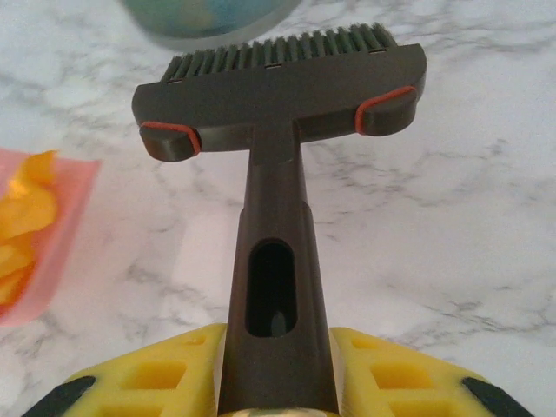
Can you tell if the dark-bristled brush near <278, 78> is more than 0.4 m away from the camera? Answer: No.
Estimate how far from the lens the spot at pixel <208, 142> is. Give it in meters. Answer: 0.153 m.
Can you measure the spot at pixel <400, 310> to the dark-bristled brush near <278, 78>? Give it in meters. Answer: 0.166 m.
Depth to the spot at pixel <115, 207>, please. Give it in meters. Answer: 0.302 m.
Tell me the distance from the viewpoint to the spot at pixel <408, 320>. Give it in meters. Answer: 0.224 m.
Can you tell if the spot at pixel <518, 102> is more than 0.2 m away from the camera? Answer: Yes.
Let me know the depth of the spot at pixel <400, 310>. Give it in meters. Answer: 0.227 m.
